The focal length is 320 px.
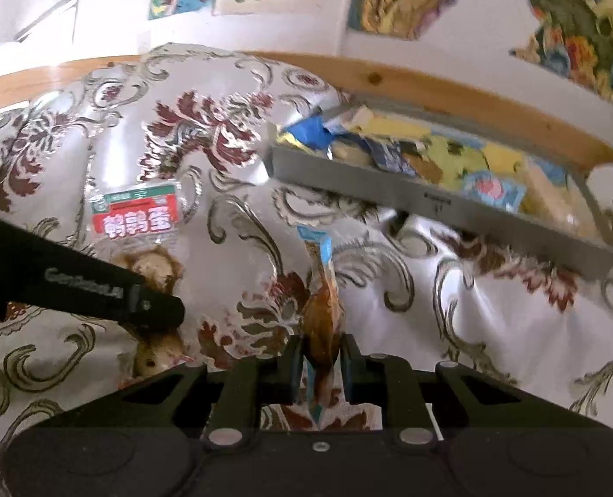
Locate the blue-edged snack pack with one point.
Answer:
(322, 295)

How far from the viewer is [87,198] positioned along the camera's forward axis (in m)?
0.247

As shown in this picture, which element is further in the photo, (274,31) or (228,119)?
(274,31)

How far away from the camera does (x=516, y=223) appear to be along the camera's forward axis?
22.7 cm

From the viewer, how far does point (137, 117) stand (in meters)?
0.309

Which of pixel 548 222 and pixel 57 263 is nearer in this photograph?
pixel 57 263

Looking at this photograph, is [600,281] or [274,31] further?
[274,31]

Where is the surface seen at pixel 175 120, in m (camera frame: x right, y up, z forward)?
(-0.151, 0.148, 0.333)

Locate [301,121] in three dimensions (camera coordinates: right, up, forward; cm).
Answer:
(-0.6, 15.1, 36.6)

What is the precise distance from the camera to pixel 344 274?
201 mm

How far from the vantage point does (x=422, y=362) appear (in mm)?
193

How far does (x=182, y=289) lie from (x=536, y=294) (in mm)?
252

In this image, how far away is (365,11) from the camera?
463 millimetres

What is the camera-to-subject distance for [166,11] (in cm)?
60.4

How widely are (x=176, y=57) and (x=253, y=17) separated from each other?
26.3 centimetres

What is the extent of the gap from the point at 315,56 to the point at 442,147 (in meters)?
0.261

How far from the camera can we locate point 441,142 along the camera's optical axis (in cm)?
42.2

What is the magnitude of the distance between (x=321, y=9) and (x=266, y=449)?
656mm
